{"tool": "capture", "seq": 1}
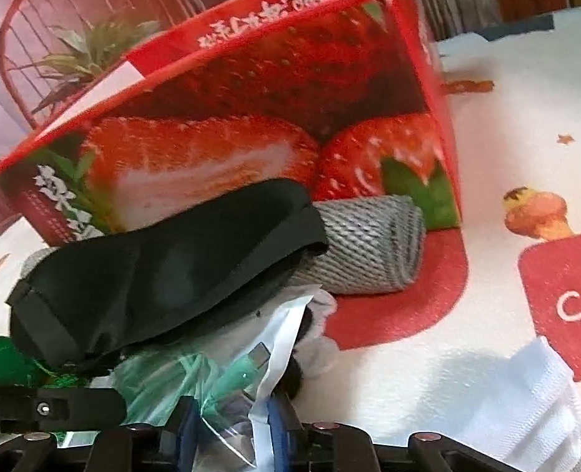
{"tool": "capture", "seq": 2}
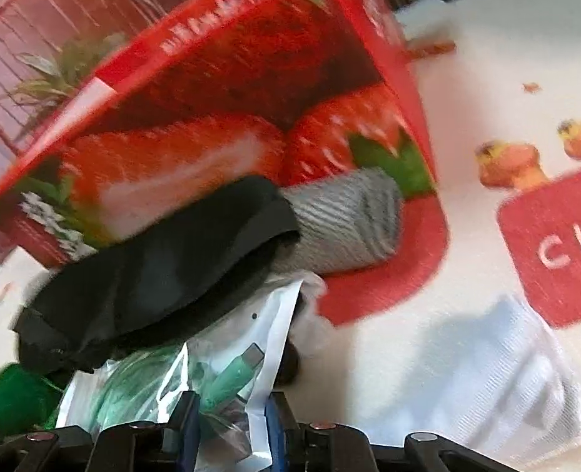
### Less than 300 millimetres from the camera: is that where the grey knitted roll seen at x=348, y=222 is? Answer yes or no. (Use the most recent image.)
yes

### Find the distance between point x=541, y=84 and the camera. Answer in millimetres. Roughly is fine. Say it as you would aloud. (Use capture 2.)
two hundred fifty-seven millimetres

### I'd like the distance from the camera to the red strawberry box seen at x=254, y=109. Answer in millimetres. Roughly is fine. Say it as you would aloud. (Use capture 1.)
two hundred twenty-one millimetres

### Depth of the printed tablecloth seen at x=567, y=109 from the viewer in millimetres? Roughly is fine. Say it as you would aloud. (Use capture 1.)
two hundred eighty millimetres

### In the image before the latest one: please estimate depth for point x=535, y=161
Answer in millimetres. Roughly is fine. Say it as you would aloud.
two hundred fifty-four millimetres

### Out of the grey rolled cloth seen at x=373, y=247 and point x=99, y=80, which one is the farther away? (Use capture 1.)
point x=99, y=80

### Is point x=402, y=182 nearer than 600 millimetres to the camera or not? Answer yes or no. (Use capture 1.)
yes

